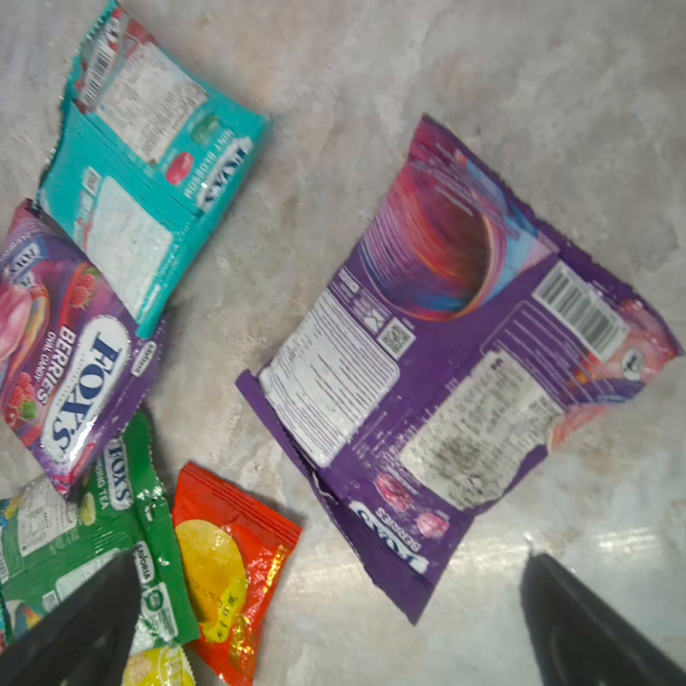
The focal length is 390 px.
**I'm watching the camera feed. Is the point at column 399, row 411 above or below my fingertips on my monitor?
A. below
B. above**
B.

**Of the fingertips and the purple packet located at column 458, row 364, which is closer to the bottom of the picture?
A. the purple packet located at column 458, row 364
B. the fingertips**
B.

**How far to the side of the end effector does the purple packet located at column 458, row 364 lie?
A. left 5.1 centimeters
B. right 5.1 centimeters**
B.

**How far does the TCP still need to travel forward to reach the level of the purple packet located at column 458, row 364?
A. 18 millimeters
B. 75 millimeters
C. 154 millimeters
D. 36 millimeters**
B.

